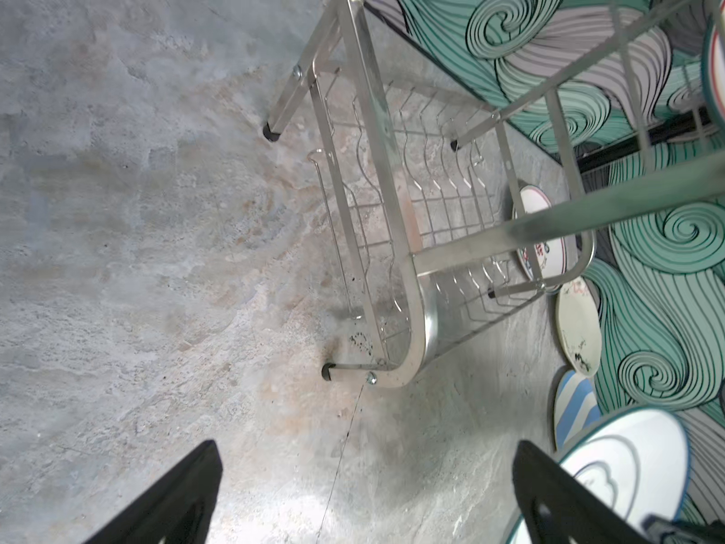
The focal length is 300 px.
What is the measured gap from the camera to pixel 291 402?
0.886 ft

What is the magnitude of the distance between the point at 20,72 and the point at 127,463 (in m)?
0.250

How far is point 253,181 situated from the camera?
11.30 inches

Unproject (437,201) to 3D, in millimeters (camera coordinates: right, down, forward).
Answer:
(110, -95, 445)

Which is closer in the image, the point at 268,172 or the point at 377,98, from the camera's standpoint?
the point at 377,98

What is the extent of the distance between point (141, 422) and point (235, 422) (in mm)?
62

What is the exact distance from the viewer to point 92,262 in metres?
0.210

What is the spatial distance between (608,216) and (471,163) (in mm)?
447

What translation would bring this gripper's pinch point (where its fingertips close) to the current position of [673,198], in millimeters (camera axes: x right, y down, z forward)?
(94, -74, -1)

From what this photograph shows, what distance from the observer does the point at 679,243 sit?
2.104 feet

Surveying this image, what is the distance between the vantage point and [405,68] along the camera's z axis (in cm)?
45.4

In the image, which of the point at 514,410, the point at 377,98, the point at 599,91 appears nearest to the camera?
the point at 377,98

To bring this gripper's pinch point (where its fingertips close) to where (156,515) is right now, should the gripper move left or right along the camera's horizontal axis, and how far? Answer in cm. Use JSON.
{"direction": "left", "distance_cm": 4.5}

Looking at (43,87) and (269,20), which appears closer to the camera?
(43,87)

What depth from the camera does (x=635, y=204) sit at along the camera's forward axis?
0.320 ft

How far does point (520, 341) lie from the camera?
0.513 metres

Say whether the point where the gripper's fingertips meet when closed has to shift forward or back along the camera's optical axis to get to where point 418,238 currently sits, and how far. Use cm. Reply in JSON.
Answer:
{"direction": "forward", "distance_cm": 8.4}

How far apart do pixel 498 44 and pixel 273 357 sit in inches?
23.26

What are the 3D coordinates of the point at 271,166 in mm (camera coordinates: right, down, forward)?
(-88, -95, 300)

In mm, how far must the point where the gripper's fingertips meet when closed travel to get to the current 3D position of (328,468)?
222

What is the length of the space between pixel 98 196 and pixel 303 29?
27.5 cm

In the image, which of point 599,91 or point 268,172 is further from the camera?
point 599,91

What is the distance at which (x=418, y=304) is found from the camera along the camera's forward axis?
0.175 m

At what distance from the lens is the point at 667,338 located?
635 mm

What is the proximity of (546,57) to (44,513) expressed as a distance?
31.50 inches

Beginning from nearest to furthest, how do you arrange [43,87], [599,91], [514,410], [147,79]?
1. [43,87]
2. [147,79]
3. [514,410]
4. [599,91]

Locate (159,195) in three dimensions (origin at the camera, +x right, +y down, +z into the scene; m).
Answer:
(-0.157, -0.055, 0.240)
